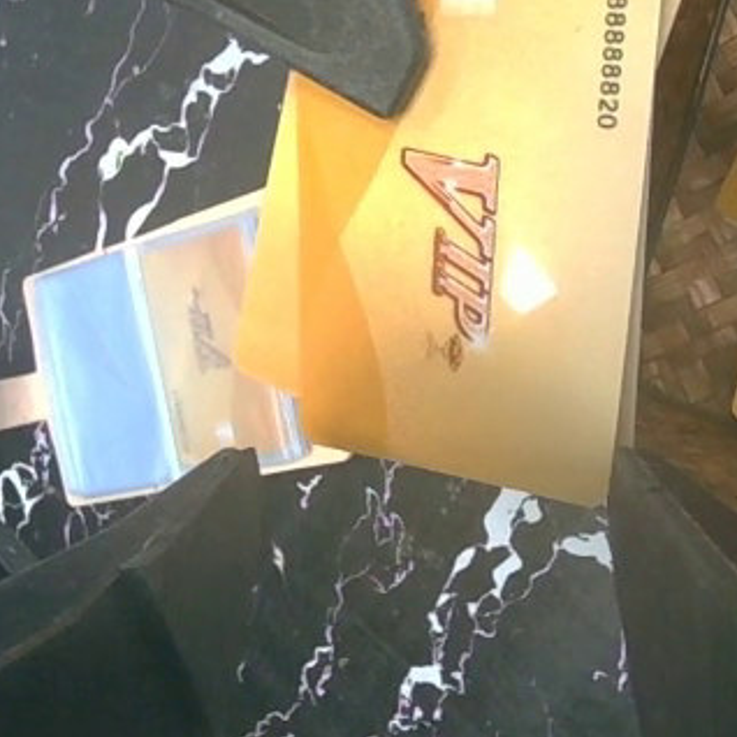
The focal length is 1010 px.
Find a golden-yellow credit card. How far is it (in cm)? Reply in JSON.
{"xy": [466, 260], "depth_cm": 15.3}
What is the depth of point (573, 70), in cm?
13.8
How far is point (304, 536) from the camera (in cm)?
38.7
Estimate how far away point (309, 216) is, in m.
0.161
